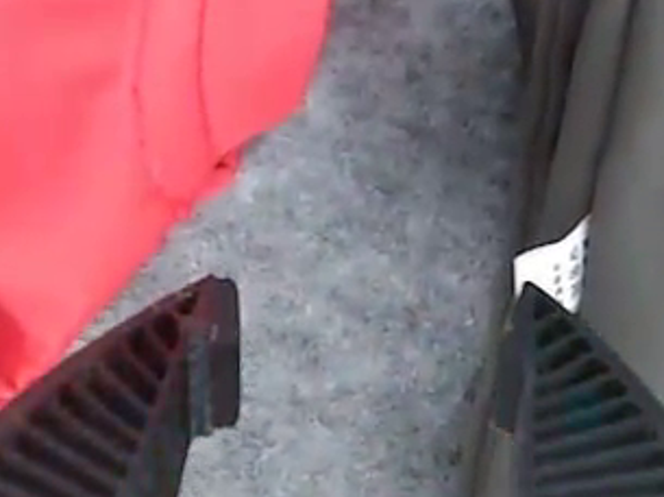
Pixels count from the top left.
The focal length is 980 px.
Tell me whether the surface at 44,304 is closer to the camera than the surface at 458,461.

yes

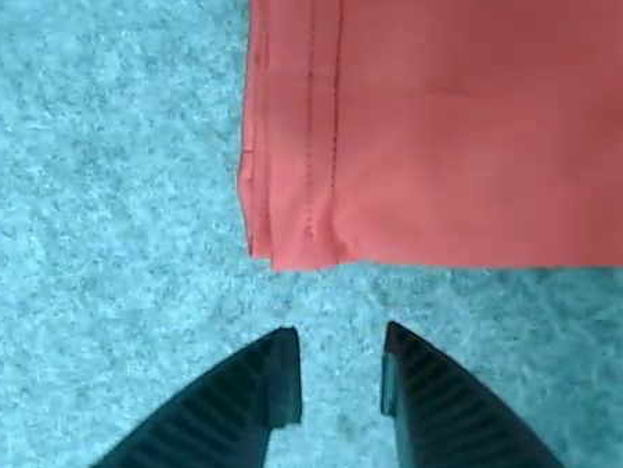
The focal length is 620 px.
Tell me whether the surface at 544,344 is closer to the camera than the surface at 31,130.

no

